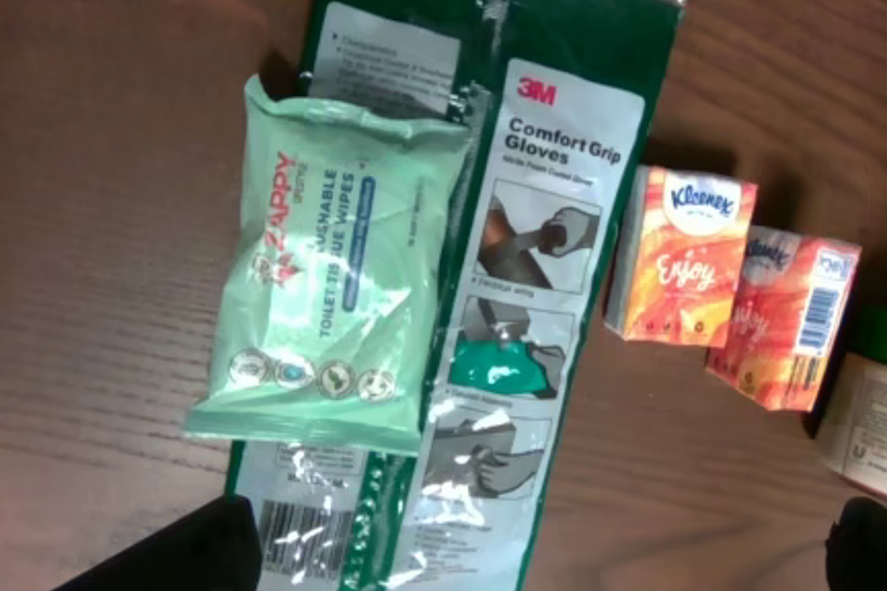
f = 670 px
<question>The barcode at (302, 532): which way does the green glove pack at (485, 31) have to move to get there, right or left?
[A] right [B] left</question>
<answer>B</answer>
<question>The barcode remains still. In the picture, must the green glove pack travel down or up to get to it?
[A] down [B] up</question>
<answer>A</answer>
